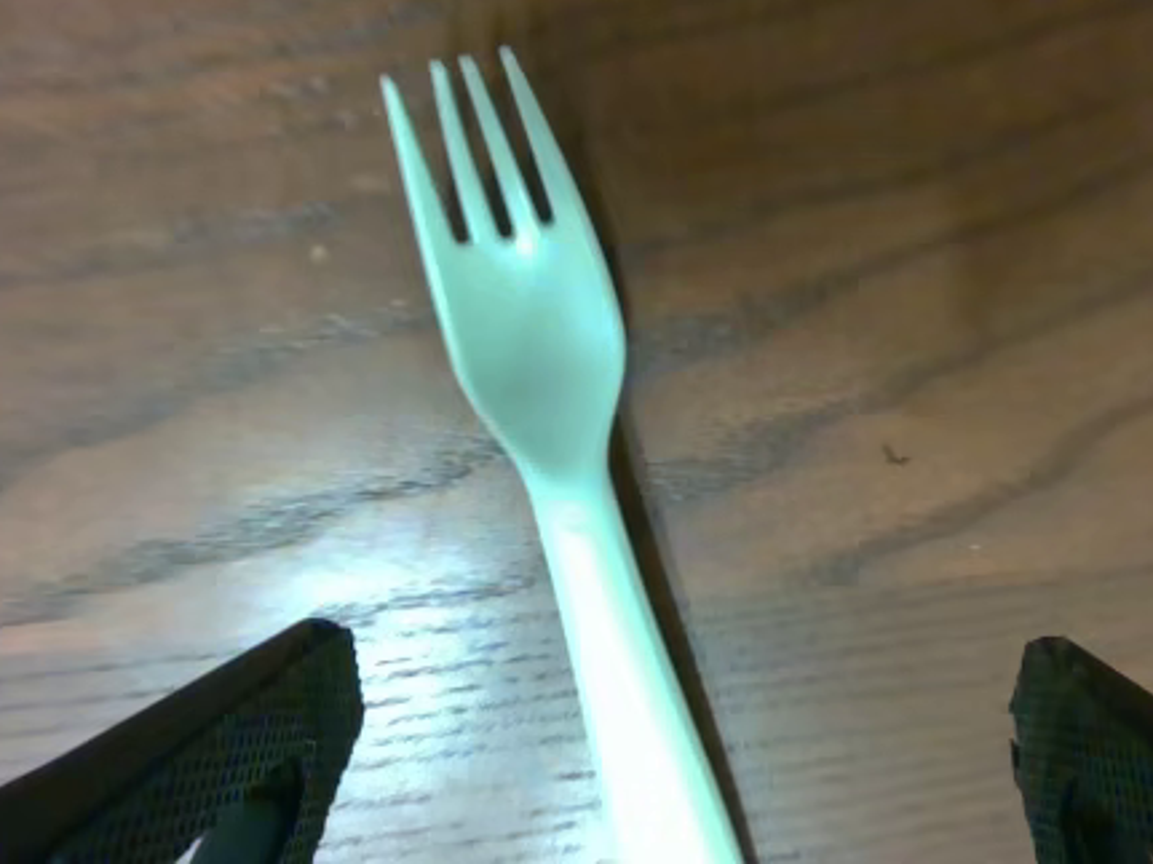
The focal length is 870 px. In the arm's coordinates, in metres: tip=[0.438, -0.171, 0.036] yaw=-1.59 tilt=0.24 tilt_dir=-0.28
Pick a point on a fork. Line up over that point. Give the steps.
Fork: at (522, 298)
Going straight down, the gripper lands at: (663, 545)
Gap right in the image: about -0.021 m
Gap up in the image: about 0.040 m
Image right, in the arm's axes = (cos(yaw), sin(yaw)) = (cos(-1.59), sin(-1.59)) = (-0.019, -1.000)
Image up, in the arm's axes = (-sin(yaw), cos(yaw)) = (1.000, -0.019)
Move = gap right * image right + gap up * image up = -0.021 * (-0.019, -1.000) + 0.040 * (1.000, -0.019) = (0.040, 0.020) m
Target = tip + move = (0.438, -0.171) + (0.040, 0.020) = (0.478, -0.151) m
Length of the move = sqrt(0.040^2 + 0.020^2) = 0.045 m
Lined up to begin with (within 0.02 m)? 0.045 >= 0.02, so no
